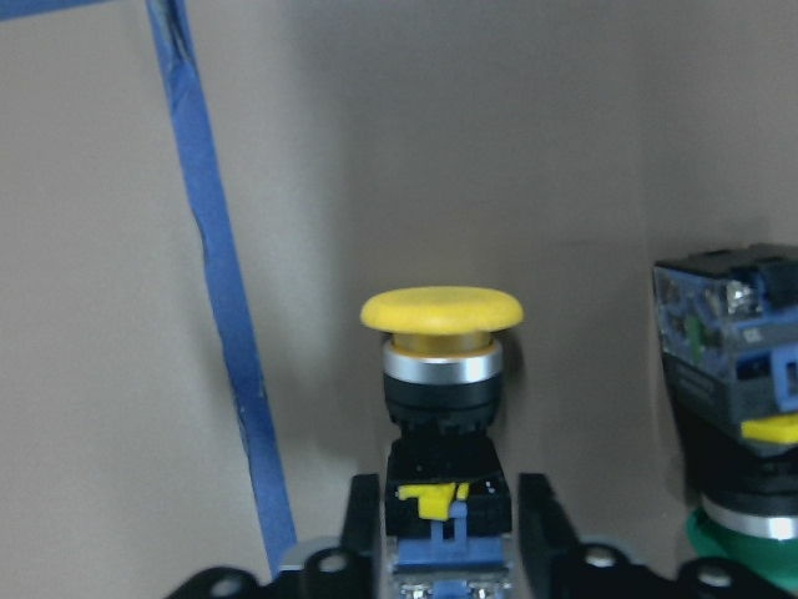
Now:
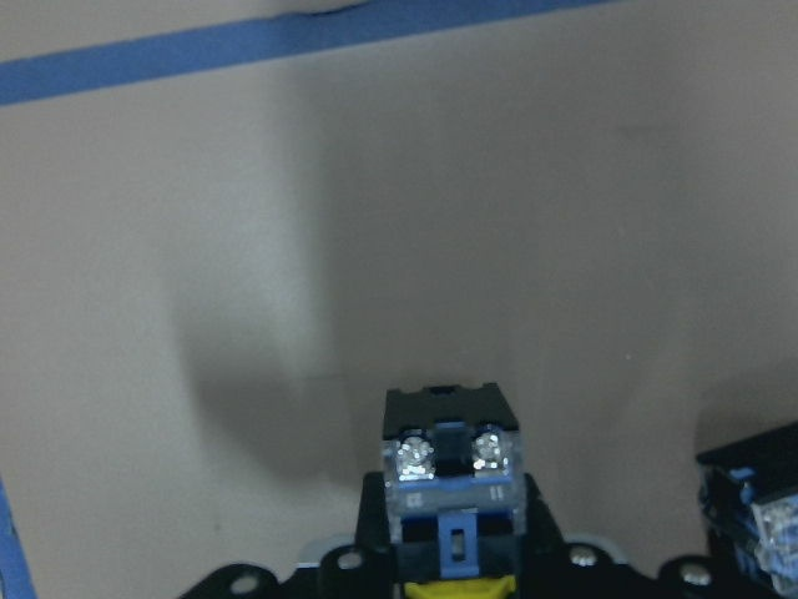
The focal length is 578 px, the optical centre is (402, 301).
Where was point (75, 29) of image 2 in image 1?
out of view
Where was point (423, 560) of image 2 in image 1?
moved
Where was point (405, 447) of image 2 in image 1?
moved
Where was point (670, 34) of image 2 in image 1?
out of view
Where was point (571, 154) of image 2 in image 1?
out of view
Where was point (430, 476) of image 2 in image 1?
moved
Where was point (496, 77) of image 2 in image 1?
out of view
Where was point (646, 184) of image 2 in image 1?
out of view
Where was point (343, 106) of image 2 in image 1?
out of view
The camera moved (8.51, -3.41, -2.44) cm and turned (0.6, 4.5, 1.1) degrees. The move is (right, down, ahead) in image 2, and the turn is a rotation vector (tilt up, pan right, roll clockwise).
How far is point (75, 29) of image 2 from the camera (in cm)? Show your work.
Same point in image 1: out of view, so can't triangulate
Depth ≈ 16.4 cm
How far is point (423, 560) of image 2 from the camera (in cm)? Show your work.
Same point in image 1: it moved, so can't triangulate
Depth ≈ 11.9 cm
